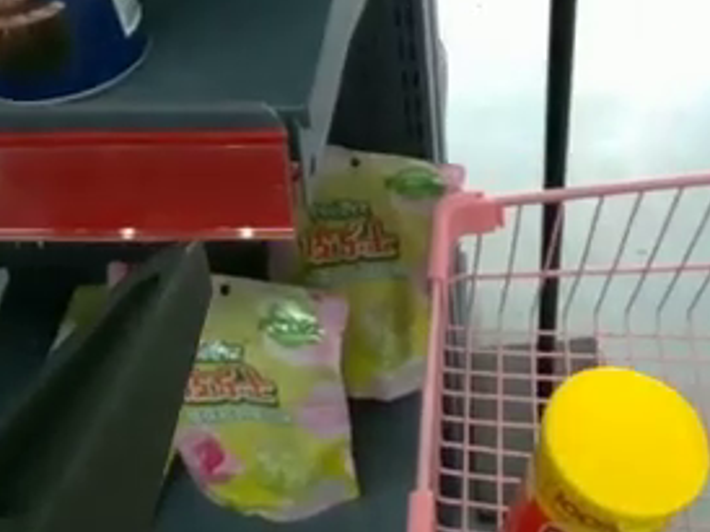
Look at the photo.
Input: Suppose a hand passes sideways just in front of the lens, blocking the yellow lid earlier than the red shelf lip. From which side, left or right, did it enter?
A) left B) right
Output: B) right
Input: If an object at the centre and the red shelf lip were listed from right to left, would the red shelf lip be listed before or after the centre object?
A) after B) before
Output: A) after
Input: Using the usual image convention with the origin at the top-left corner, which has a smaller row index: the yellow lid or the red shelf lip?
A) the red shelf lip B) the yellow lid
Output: A) the red shelf lip
